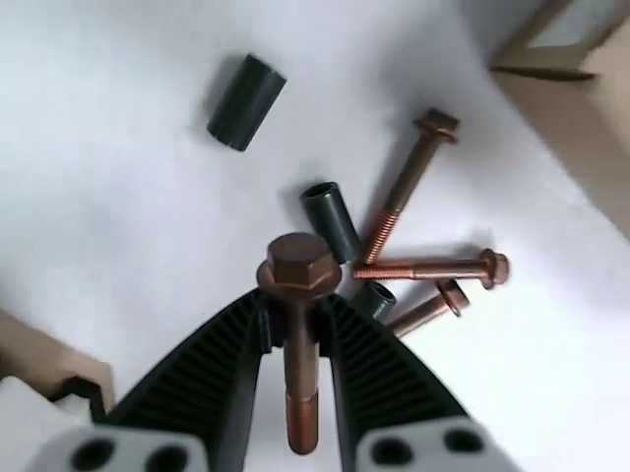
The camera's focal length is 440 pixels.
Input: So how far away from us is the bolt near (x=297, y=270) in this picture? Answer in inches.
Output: Roughly 4.7 inches
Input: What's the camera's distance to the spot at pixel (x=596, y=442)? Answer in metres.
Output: Roughly 0.291 metres
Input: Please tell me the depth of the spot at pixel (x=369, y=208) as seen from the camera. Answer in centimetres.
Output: Roughly 21.3 centimetres
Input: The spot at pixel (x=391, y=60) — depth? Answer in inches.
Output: Roughly 7.5 inches
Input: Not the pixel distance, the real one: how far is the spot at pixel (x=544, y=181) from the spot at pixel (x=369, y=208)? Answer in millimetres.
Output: Roughly 87 millimetres
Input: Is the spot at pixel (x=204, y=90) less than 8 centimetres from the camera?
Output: No
